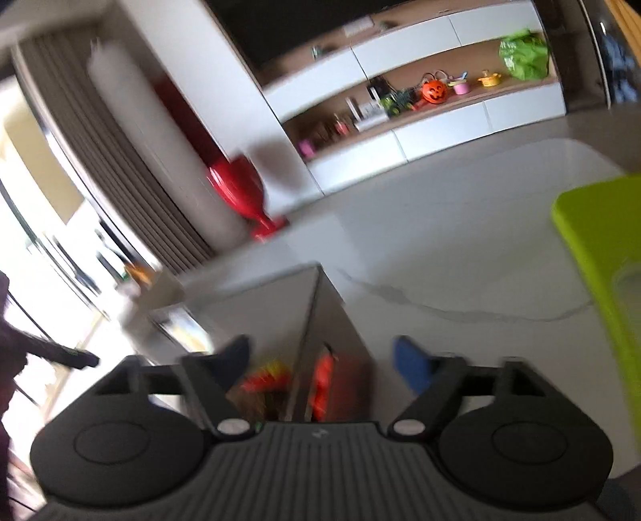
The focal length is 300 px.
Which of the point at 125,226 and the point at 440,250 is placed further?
the point at 125,226

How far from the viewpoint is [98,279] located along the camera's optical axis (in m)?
2.010

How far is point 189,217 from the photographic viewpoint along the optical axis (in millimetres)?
1914

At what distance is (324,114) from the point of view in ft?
5.868

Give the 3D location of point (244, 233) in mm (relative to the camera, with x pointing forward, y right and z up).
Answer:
(2111, -571, 285)

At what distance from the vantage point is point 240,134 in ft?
5.455

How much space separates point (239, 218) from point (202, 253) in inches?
14.43

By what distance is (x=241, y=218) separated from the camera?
212.7 centimetres

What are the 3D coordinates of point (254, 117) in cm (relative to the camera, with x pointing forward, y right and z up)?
(158.1, -40.7, 92.0)

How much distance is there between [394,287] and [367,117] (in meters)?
1.660

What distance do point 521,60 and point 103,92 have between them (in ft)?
8.247

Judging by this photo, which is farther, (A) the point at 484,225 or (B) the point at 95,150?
(B) the point at 95,150

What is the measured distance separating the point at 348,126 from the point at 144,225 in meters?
1.432

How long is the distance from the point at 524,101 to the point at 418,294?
1.714 meters

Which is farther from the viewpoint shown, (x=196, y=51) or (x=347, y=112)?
(x=347, y=112)

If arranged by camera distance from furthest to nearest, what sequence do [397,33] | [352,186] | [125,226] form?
[352,186] > [125,226] > [397,33]

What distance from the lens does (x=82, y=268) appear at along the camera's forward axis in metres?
1.963

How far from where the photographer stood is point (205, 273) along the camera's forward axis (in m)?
0.806

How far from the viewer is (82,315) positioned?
7.148 ft

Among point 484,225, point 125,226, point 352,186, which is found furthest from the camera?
point 352,186

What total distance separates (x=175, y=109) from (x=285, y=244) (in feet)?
5.596

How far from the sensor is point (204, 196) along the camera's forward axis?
1867 millimetres

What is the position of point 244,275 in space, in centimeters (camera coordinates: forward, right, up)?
(67.1, -18.0, -0.8)
